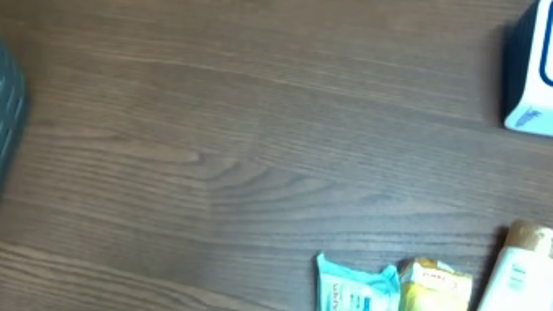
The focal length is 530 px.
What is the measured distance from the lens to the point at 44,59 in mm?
534

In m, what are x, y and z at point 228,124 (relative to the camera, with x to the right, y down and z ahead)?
(-0.048, -0.031, 0.522)

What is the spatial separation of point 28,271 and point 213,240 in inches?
6.73

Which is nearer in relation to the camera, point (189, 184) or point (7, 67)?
point (7, 67)

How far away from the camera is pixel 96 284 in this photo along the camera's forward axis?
1.565 ft

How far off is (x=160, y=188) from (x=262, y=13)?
8.35 inches

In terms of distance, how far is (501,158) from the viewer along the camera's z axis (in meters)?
0.524

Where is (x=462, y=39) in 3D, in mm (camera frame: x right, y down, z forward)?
(195, -122, 557)

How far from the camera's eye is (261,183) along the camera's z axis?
508 millimetres

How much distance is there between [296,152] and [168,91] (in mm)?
143

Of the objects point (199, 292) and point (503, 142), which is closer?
point (199, 292)

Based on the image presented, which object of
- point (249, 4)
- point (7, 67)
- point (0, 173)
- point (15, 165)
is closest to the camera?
point (7, 67)

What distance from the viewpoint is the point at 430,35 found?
0.558 meters

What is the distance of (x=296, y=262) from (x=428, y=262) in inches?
4.56

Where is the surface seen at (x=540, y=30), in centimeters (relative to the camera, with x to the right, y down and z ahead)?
(23.6, -11.3, 47.5)

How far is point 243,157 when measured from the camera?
51.4cm

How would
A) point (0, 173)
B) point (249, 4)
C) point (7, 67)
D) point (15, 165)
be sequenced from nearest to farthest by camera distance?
1. point (7, 67)
2. point (0, 173)
3. point (15, 165)
4. point (249, 4)

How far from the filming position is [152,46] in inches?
21.35

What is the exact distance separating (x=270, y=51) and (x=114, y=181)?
0.204m

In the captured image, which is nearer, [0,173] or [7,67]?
[7,67]

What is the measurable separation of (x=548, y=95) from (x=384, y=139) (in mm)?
150

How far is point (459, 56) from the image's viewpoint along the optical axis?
1.810 ft

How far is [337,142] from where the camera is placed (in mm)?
522
